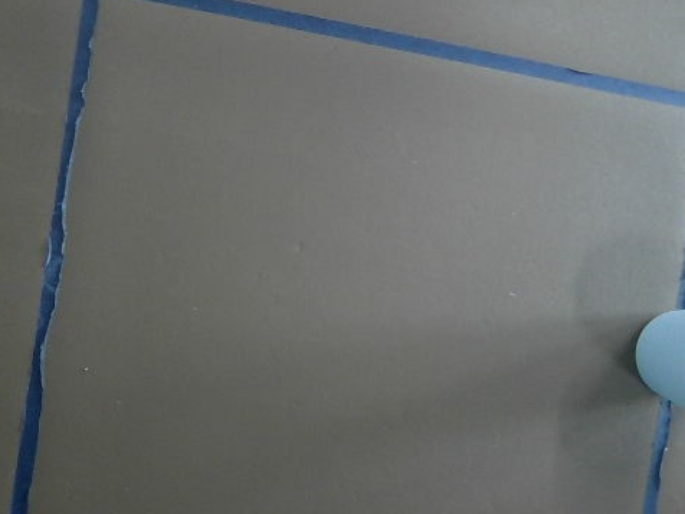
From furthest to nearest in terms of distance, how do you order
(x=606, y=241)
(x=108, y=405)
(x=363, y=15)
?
(x=606, y=241) → (x=363, y=15) → (x=108, y=405)

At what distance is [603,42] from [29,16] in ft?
1.164

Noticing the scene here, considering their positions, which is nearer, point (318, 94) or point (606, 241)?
point (318, 94)

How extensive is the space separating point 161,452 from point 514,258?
9.89 inches

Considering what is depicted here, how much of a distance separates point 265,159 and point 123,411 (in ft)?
0.571

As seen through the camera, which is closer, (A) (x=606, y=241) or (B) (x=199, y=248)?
(B) (x=199, y=248)

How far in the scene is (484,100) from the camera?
43.1cm

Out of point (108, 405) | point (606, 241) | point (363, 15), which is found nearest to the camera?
point (108, 405)

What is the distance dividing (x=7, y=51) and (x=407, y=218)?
256 millimetres

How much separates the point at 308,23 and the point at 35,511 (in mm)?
335

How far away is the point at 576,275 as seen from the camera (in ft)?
1.455

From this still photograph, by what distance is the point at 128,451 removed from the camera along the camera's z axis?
0.392 m

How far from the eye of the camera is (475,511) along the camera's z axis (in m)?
0.432

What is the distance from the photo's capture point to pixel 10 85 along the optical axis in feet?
1.246

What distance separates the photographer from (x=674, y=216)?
456mm

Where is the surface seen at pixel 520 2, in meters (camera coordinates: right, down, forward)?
(0.112, -0.161, 0.435)

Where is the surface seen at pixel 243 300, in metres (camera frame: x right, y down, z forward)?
(-0.060, 0.026, 0.404)

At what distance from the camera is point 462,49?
427mm

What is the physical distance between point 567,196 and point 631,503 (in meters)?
0.208

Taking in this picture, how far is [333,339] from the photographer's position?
0.415 meters

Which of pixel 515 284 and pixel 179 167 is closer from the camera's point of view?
pixel 179 167

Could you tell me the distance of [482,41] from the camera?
431mm

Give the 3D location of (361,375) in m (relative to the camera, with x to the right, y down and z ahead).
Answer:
(0.012, 0.074, 0.418)
